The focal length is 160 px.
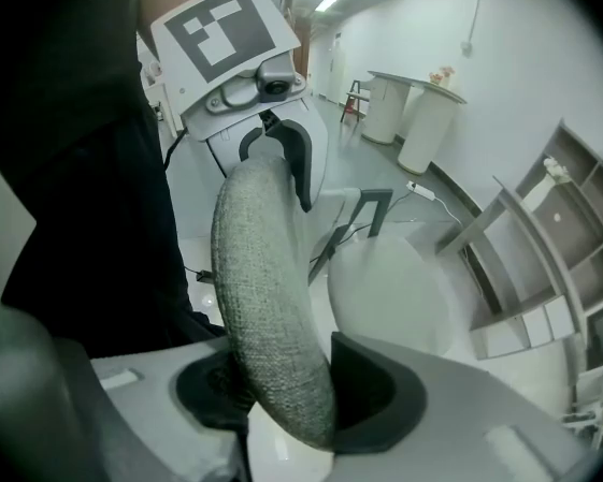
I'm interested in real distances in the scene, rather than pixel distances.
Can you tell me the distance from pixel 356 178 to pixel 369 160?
1.405 feet

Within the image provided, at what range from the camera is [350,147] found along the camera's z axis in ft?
5.017

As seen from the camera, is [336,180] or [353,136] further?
[353,136]

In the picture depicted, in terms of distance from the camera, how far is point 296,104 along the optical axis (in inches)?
5.10

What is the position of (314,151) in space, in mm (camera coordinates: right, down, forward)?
(13, -91, 155)

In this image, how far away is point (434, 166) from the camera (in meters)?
1.374

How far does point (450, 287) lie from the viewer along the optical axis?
0.940 m

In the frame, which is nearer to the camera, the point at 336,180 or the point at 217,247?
the point at 217,247

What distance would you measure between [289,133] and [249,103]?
52mm

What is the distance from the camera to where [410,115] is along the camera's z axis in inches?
58.53

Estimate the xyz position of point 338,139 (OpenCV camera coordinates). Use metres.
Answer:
(0.411, -1.160, 1.661)

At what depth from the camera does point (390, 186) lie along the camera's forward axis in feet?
3.665

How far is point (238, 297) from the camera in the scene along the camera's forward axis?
0.235 ft

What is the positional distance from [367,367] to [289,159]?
20.6 cm

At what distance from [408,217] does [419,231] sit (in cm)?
15.7

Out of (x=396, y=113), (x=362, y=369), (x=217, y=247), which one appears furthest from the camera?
(x=396, y=113)

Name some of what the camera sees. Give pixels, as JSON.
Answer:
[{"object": "desk", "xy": [537, 245]}]

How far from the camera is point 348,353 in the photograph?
7.6 centimetres
